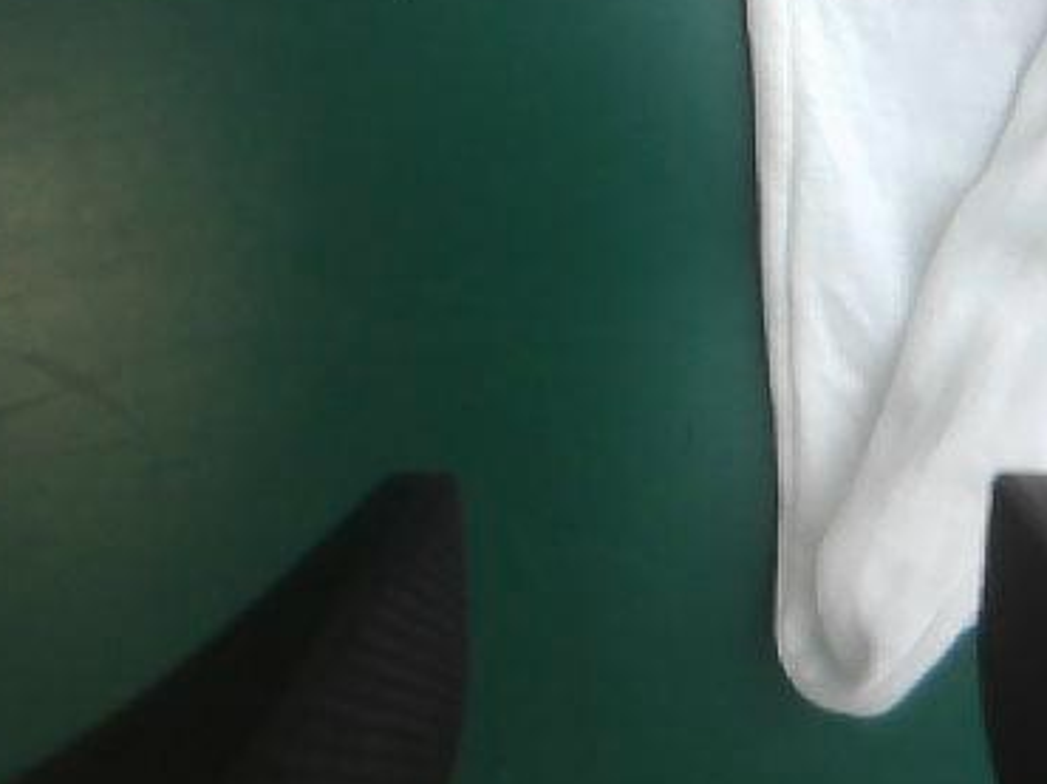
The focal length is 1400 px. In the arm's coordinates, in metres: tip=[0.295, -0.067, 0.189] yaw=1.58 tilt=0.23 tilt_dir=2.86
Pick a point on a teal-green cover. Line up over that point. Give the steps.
Teal-green cover: pixel (171, 162)
Where the gripper would land: (684, 301)
Offset right in the image ≈ -0.080 m
Offset up in the image ≈ 0.026 m
Image right, in the arm's axes = (cos(yaw), sin(yaw)) = (cos(1.58), sin(1.58)) = (-0.009, 1.000)
Image up, in the arm's axes = (-sin(yaw), cos(yaw)) = (-1.000, -0.009)
Move = offset right · image right + offset up · image up = -0.080 · (-0.009, 1.000) + 0.026 · (-1.000, -0.009) = (-0.025, -0.080) m
Goal = tip + move = (0.295, -0.067) + (-0.025, -0.080) = (0.270, -0.147) m
Length of the move = √((-0.025)² + (-0.080)²) = 0.084 m
Lined up before moving (within 0.02 m)? 0.084 ≥ 0.02, so no
